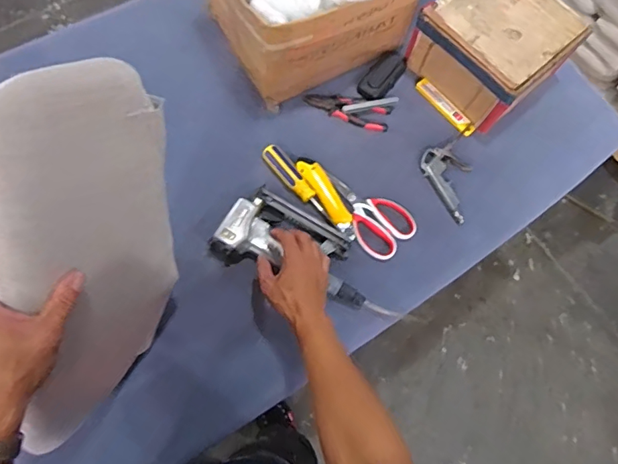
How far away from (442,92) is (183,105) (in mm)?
472

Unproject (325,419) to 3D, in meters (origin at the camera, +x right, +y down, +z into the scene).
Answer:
(0.017, 0.198, 0.502)

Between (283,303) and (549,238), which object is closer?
(283,303)

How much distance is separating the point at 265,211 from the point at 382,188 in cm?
21.1

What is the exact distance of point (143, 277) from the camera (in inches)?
22.18

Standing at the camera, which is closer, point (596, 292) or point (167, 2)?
point (167, 2)

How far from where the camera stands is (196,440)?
27.23 inches

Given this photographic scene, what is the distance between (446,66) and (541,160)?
24.3 centimetres

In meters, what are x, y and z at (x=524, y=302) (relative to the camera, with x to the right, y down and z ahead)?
(0.700, 0.228, 1.542)

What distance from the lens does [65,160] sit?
40.5cm

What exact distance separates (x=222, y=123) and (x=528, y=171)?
551 millimetres

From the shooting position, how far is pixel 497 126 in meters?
0.876

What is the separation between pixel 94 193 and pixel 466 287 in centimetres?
133.2

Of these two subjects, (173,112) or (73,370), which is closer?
(73,370)

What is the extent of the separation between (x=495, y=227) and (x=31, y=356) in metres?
0.710

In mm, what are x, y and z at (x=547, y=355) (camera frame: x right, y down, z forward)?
(755, 388, 1499)

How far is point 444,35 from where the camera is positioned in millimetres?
789

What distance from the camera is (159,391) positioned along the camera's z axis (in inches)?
27.87

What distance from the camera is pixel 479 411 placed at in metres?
1.431

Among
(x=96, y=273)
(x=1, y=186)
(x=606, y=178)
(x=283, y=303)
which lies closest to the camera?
(x=1, y=186)

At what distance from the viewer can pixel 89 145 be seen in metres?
0.426

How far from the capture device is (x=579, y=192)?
70.41 inches

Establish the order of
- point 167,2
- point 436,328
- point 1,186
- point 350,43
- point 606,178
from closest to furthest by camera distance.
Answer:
1. point 1,186
2. point 350,43
3. point 167,2
4. point 436,328
5. point 606,178
